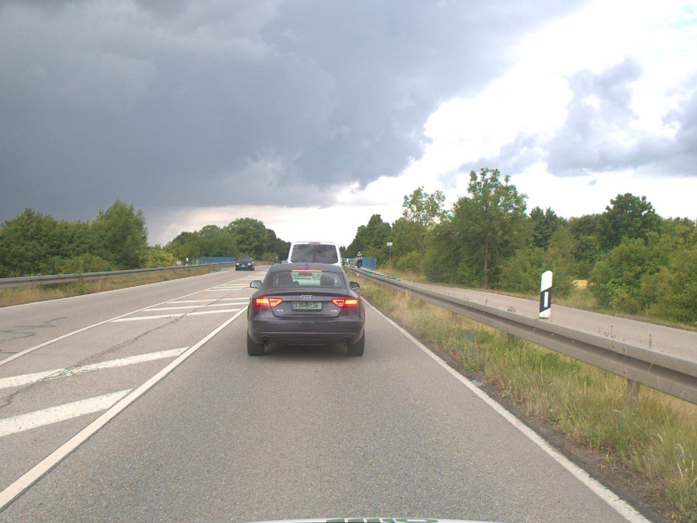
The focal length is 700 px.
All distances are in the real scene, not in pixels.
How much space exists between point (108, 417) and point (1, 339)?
738 centimetres

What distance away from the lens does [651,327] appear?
16.4 meters

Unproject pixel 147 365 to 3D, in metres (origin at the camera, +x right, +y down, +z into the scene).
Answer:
(-2.80, 1.38, 9.77)

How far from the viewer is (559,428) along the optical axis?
20.4 feet

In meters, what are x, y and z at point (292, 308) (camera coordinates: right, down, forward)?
(-0.81, 0.65, 10.22)

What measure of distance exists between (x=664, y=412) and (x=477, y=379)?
119 inches

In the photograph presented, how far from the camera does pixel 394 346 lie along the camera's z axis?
12201mm

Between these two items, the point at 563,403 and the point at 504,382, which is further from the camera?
the point at 504,382

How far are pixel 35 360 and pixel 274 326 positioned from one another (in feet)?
11.4

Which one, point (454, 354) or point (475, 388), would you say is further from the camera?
point (454, 354)

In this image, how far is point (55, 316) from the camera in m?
17.6

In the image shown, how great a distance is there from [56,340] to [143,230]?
127 feet

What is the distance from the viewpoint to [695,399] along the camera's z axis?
5.12m

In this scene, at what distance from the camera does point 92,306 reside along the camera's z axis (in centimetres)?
2130

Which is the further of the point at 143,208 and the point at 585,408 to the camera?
the point at 143,208

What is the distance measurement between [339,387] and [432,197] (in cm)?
4366

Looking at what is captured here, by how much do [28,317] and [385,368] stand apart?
1132 centimetres

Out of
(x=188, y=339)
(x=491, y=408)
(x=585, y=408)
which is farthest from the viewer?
(x=188, y=339)

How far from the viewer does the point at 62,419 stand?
260 inches

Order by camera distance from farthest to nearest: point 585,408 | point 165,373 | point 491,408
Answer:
point 165,373 > point 491,408 > point 585,408

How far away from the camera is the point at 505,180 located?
36039 millimetres

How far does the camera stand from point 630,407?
604cm

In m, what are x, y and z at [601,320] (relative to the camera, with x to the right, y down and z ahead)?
(6.45, 1.43, 17.95)
